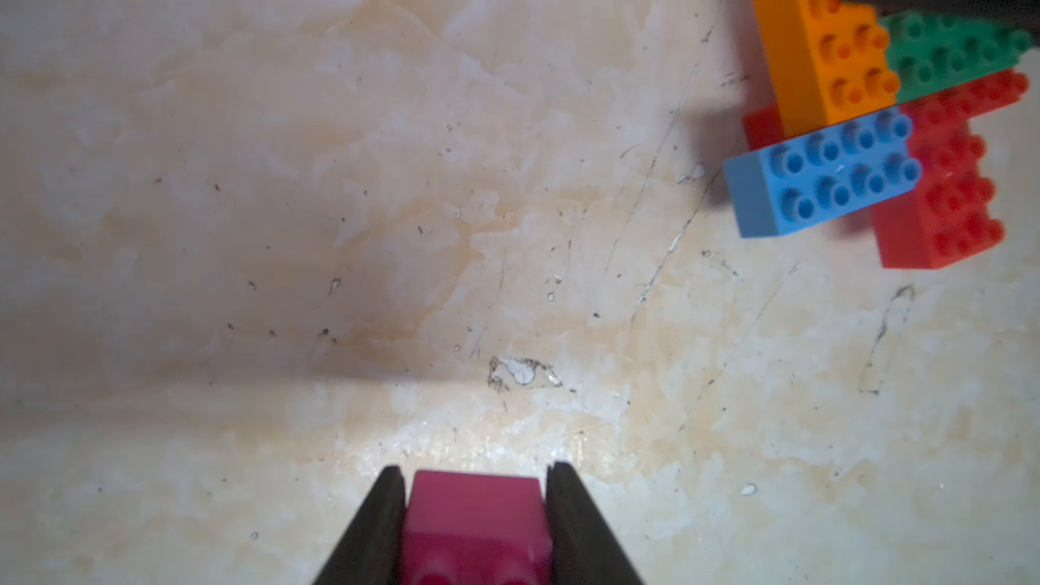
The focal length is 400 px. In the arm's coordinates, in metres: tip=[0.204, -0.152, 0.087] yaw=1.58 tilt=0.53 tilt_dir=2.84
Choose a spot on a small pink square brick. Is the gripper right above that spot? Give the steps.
Small pink square brick: pixel (476, 533)
Where the gripper would land: (471, 487)
Gap right in the picture ≈ -0.002 m
Gap up in the picture ≈ -0.001 m
Picture right, in the arm's axes = (cos(yaw), sin(yaw)) = (cos(1.58), sin(1.58)) = (-0.009, 1.000)
Picture up, in the arm's axes = (-sin(yaw), cos(yaw)) = (-1.000, -0.009)
Move = gap right × picture right + gap up × picture up = -0.002 × (-0.009, 1.000) + (-0.001) × (-1.000, -0.009) = (0.001, -0.002) m
Goal = tip + move = (0.204, -0.152) + (0.001, -0.002) = (0.205, -0.154) m
Distance to move = √(0.001² + (-0.002)²) = 0.002 m
Lined up (within 0.02 m)? 0.002 < 0.02, so yes
